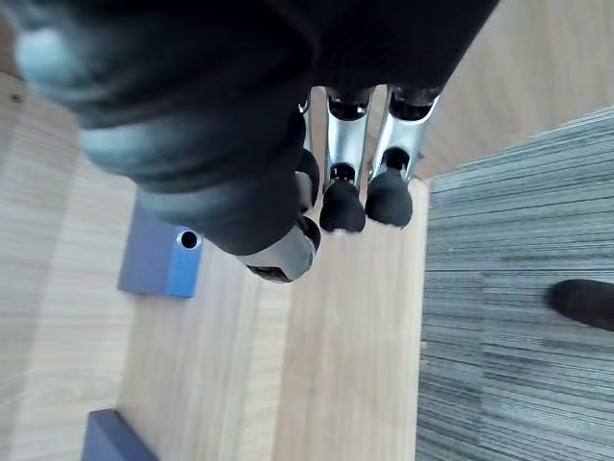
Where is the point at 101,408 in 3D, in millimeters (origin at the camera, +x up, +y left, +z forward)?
(-276, 327, 472)

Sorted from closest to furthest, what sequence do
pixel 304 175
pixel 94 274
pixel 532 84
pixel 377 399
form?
pixel 304 175 → pixel 532 84 → pixel 94 274 → pixel 377 399

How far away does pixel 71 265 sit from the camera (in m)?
0.46

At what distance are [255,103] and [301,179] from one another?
2.31 inches

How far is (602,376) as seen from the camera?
422mm

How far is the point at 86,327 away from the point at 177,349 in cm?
20.2

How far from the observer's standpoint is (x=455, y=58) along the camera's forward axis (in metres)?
0.07

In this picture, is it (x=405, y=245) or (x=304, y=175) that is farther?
(x=405, y=245)

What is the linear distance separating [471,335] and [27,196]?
2.587 feet

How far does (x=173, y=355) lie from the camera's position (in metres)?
0.39

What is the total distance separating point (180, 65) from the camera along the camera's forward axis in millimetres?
40

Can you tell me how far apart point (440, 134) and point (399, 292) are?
30.8cm

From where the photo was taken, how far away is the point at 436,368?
582 mm

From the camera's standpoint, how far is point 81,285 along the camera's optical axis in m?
0.47

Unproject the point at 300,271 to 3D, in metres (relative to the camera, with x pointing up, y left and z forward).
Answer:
(-0.010, -0.001, 0.100)

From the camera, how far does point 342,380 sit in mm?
636

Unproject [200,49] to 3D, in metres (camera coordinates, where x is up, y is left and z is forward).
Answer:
(0.026, 0.013, 0.040)

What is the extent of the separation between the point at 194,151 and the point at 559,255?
65.0 centimetres

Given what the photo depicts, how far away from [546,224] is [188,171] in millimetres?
660

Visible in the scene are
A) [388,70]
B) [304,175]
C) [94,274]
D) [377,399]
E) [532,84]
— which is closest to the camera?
[388,70]

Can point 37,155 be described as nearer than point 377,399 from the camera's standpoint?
Yes

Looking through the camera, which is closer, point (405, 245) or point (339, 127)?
point (339, 127)

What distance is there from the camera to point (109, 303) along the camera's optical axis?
49.4cm
